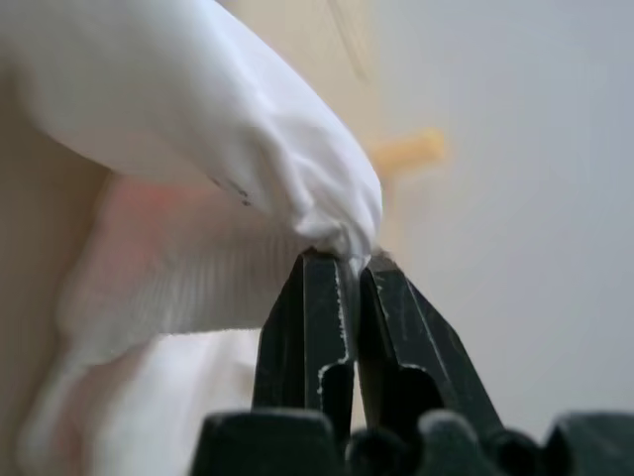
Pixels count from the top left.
Operator: Less than 30 cm from the camera: is that where the spot at <216, 280> is? (Y/N)
Robot: Y
Operator: How far does the camera sit from the spot at <52, 430>, in cm?
Robot: 16
Operator: I'd like the distance from the camera to the spot at <250, 311>. (in cm)
Robot: 10
Operator: Of the spot at <251, 163> and the spot at <85, 298>, which is a longer way from the camera?
Robot: spot at <85, 298>
Operator: From the camera's point of view, how much farther is the spot at <264, 170> than the spot at <434, 436>, in cm?
Robot: 3
